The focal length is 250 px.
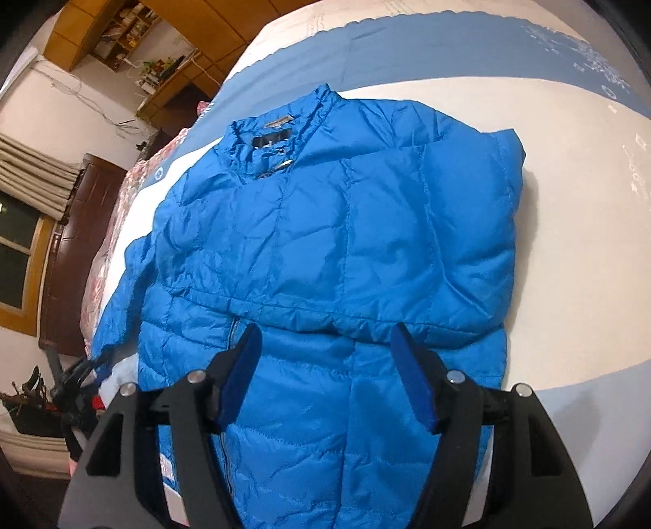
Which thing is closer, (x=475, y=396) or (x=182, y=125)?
(x=475, y=396)

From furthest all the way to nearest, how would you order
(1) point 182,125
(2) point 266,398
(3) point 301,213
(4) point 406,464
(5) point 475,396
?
(1) point 182,125 > (3) point 301,213 > (2) point 266,398 > (4) point 406,464 > (5) point 475,396

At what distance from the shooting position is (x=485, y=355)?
13.3 cm

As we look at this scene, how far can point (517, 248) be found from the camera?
0.15 m

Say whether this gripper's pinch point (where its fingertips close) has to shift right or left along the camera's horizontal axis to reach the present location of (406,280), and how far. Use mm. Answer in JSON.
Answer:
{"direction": "right", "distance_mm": 53}

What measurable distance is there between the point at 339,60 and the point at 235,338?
1.396ft

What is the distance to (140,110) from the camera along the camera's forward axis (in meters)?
1.68

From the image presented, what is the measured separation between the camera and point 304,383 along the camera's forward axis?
17.3 centimetres

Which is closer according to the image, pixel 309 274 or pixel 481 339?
pixel 481 339

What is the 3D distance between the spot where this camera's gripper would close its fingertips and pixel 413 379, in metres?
0.06

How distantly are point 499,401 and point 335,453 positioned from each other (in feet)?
0.44

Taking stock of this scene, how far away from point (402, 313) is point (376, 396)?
61mm

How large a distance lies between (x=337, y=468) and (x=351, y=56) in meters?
0.51

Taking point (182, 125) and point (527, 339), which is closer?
point (527, 339)

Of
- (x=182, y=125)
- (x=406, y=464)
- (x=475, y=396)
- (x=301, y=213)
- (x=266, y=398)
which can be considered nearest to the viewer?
(x=475, y=396)

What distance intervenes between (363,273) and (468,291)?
0.07m

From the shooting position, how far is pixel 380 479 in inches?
5.16

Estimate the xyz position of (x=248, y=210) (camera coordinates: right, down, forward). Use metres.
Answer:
(-0.082, -0.061, 0.249)

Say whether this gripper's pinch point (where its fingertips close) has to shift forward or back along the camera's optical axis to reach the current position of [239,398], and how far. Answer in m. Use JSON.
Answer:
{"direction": "back", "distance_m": 0.048}

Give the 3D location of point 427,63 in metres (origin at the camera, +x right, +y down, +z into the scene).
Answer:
(0.135, -0.275, 0.231)

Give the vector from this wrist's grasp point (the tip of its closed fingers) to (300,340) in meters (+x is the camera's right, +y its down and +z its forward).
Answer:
(-0.021, 0.019, 0.057)

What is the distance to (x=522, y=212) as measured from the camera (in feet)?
0.50

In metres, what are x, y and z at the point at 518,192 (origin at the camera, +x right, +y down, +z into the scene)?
(0.133, -0.052, 0.130)

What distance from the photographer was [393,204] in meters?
0.18

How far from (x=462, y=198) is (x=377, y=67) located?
25.9 centimetres

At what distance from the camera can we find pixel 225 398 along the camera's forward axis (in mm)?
69

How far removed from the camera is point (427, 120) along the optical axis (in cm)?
19.2
